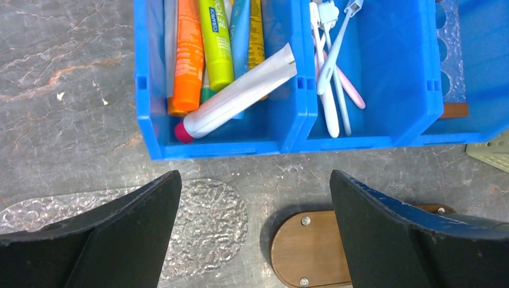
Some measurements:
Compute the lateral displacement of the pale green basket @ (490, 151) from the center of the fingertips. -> right 355 mm
